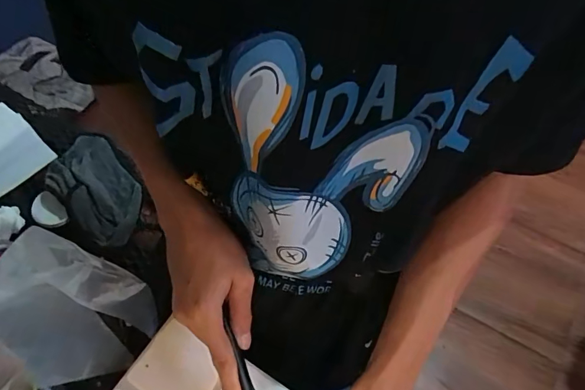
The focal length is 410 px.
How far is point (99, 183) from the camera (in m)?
0.709
